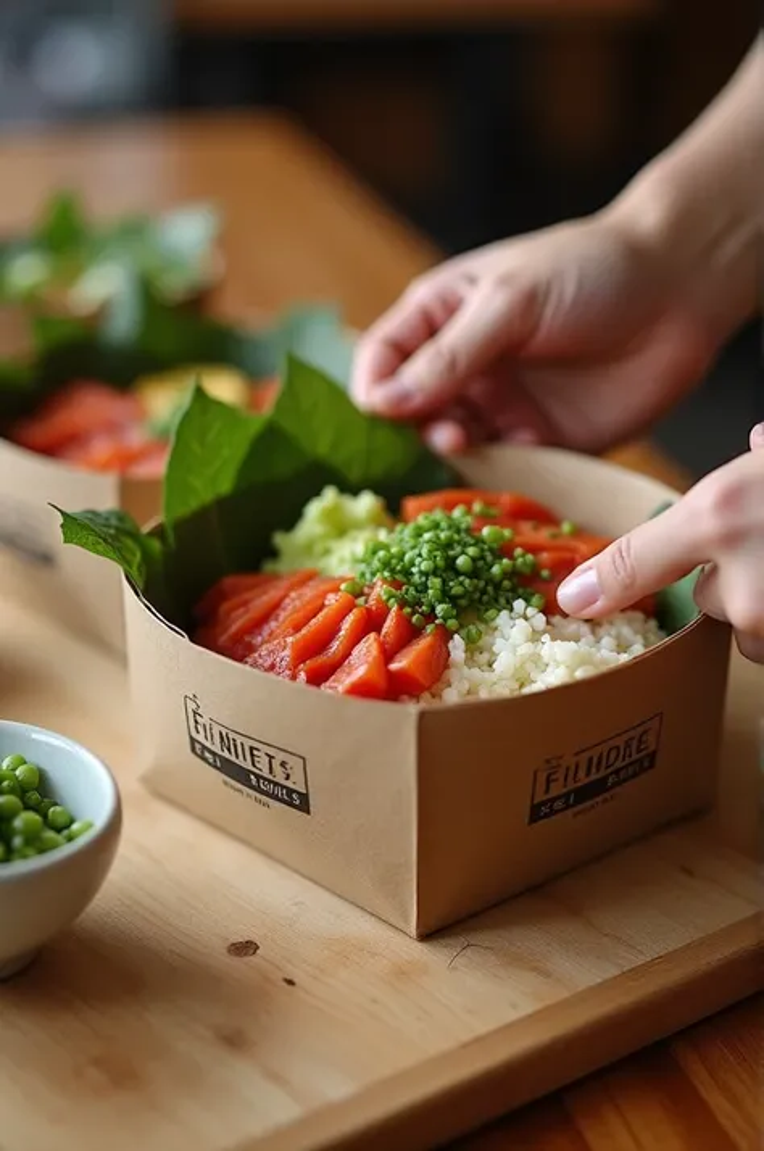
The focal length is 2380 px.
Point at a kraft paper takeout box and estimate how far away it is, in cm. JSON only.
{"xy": [440, 763], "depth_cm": 67.0}
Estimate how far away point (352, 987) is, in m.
0.683
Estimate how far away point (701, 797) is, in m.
0.754
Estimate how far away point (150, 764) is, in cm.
75.8
